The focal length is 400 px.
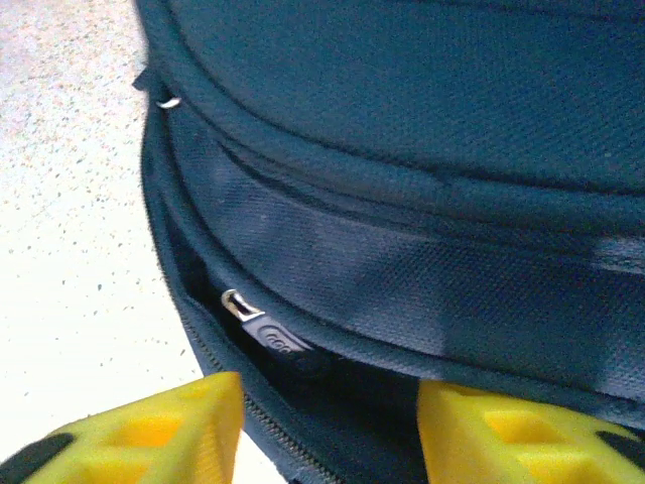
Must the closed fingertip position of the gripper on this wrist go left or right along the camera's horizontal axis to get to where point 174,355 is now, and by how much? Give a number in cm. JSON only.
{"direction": "left", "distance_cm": 8.6}

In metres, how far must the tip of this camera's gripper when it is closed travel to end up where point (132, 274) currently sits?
0.193

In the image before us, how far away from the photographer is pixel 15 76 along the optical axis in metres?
0.314

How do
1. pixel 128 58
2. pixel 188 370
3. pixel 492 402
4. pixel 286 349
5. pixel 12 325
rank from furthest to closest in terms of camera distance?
pixel 128 58 → pixel 12 325 → pixel 188 370 → pixel 286 349 → pixel 492 402

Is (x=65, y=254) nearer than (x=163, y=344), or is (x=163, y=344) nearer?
(x=163, y=344)

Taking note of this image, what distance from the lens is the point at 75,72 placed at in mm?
303

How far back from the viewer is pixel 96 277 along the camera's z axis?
0.812 feet

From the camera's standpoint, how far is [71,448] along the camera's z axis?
6.0 cm

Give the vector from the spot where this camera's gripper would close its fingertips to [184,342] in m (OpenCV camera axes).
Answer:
(-0.081, 0.020, 0.131)

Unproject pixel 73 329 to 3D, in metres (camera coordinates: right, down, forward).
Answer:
(-0.154, 0.051, 0.241)

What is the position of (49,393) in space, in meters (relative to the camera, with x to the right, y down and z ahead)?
(-0.163, 0.088, 0.232)

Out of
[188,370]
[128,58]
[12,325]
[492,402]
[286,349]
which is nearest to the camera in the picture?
[492,402]

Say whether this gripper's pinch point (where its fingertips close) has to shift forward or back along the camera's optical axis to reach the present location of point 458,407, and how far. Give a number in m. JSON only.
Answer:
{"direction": "back", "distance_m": 0.022}

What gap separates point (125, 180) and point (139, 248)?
0.051 metres

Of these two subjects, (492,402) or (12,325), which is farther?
(12,325)

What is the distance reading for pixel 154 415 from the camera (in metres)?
0.071

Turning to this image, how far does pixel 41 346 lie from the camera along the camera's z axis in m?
0.241

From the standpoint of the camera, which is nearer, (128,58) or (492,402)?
(492,402)

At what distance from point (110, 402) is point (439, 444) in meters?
0.212

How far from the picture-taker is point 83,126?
285mm

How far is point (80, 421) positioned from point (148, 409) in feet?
0.036

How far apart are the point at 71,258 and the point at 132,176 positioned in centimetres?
6.6

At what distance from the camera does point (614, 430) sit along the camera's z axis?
0.063 metres

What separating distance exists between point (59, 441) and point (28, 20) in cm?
40.5

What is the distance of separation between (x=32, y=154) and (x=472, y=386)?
0.334 meters

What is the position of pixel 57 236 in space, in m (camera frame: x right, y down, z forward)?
(-0.178, -0.006, 0.262)

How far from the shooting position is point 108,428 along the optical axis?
0.066 meters
